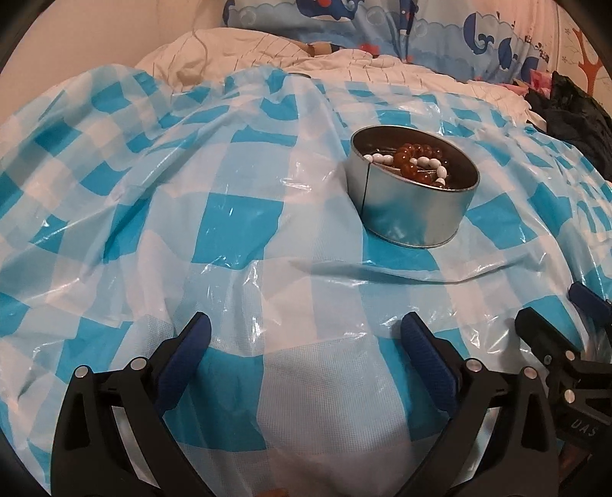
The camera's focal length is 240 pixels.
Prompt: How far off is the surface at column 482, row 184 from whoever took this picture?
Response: about 16.7 cm

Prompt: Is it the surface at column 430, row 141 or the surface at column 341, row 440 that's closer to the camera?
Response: the surface at column 341, row 440

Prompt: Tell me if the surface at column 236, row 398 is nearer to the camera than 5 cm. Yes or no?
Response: no

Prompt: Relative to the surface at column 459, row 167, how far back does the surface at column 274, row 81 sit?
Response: about 17.3 cm

